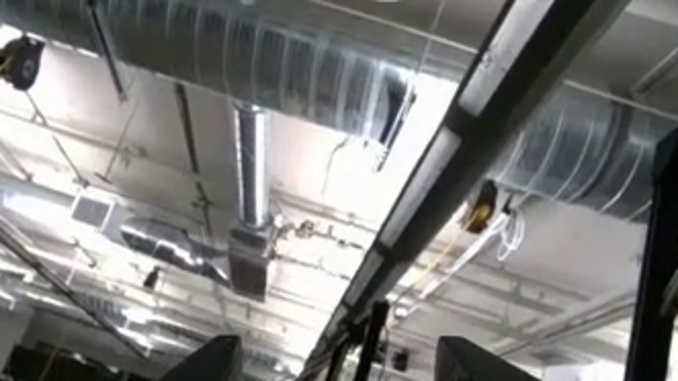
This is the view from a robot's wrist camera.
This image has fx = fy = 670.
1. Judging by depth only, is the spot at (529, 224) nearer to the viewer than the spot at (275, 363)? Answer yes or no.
yes
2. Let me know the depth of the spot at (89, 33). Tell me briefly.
Looks like 2.57 meters.
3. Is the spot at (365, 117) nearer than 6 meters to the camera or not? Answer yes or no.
yes
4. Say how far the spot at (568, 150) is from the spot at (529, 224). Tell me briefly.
That's roughly 1.39 meters.
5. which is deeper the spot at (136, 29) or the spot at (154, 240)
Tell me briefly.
The spot at (154, 240) is deeper.
